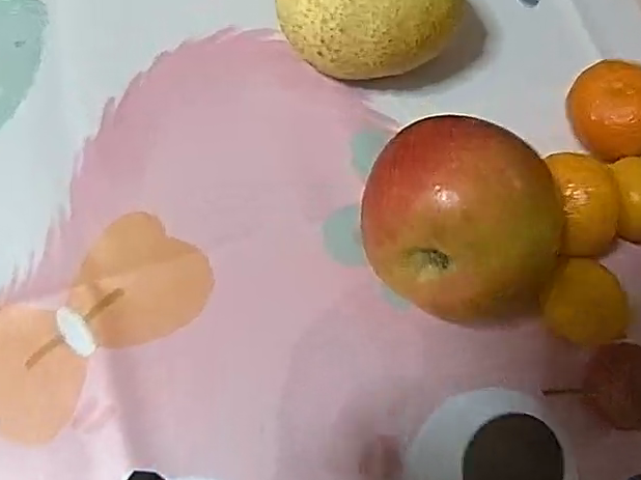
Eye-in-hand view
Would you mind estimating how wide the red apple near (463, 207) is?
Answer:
My estimate is 2.7 inches.
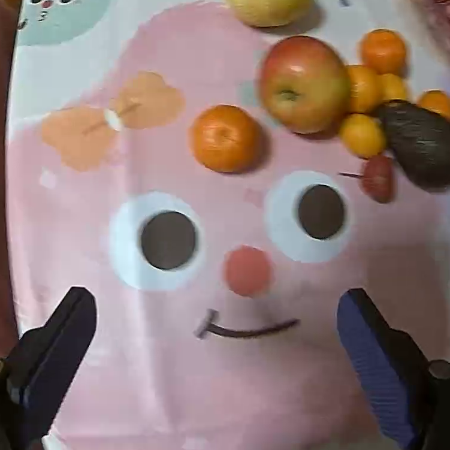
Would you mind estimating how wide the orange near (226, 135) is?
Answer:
My estimate is 1.9 inches.
